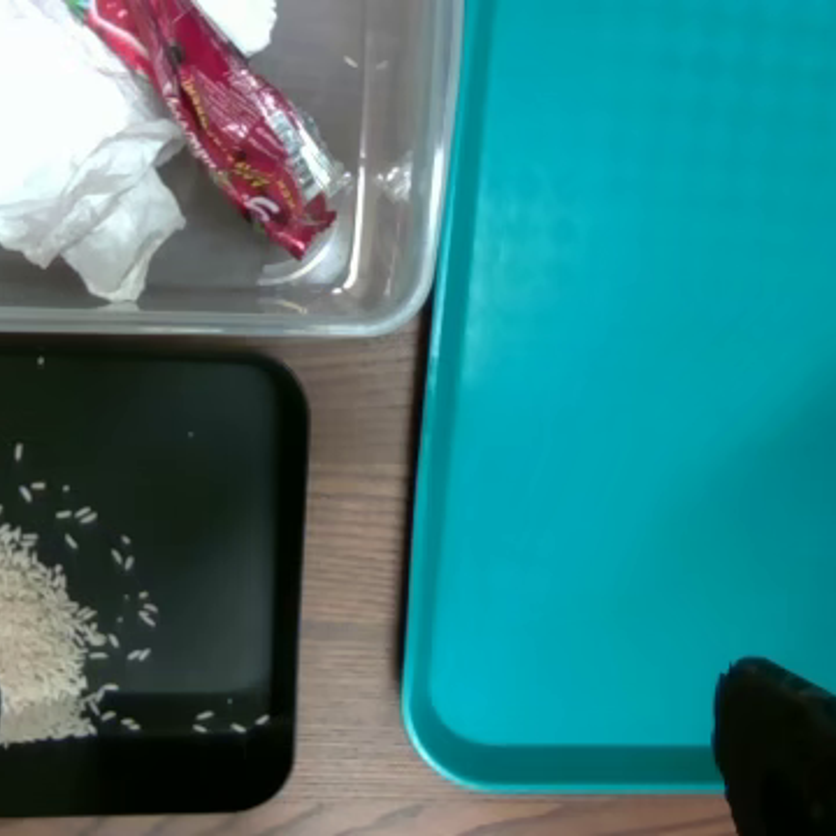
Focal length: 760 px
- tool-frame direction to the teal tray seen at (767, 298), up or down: down
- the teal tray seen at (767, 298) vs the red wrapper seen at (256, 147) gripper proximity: red wrapper
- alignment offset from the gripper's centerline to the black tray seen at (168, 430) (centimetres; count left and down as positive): (+7.9, +6.9)
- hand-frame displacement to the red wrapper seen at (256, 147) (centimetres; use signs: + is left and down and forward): (+3.6, -4.2, +21.1)
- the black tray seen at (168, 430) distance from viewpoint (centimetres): 31.2
